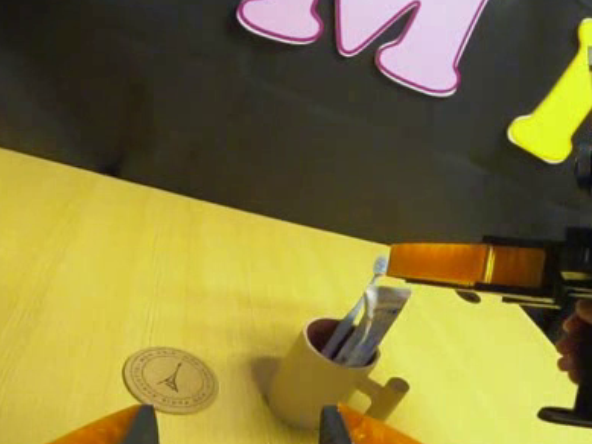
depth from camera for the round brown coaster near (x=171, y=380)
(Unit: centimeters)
approx. 41.6 centimeters
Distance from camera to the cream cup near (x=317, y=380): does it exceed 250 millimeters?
yes
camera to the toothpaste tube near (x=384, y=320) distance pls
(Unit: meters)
approx. 0.396 meters
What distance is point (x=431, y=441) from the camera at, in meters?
approx. 0.467 meters
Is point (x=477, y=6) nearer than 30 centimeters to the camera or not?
no
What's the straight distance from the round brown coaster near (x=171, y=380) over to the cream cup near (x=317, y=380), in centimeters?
approx. 13.3 centimeters
